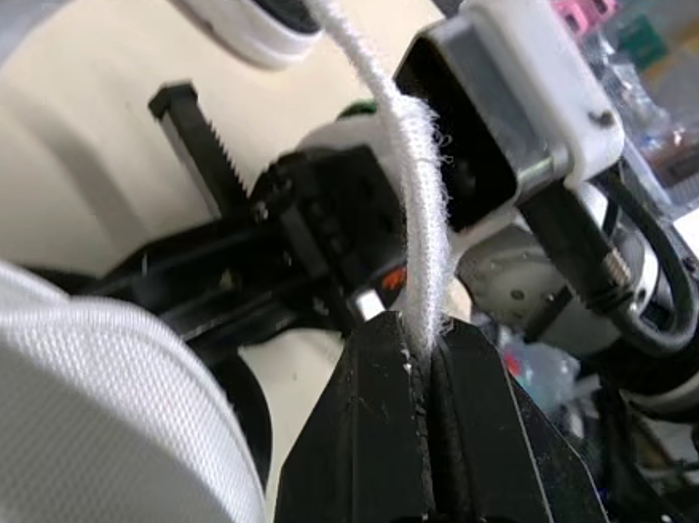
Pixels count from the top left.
camera range to the spot at pixel (233, 47) = 30.7 centimetres.
the spot at pixel (91, 139) z-depth = 21.8 centimetres.
the spot at pixel (500, 292) depth from viewpoint = 26.5 centimetres.
depth at the spot at pixel (460, 94) = 13.2 centimetres.
the spot at pixel (146, 487) range from camera = 10.1 centimetres.
the spot at pixel (11, 477)-to-spot at pixel (551, 290) depth gap = 15.9 centimetres.
the spot at pixel (551, 290) to the spot at pixel (233, 47) straight line = 18.7 centimetres.
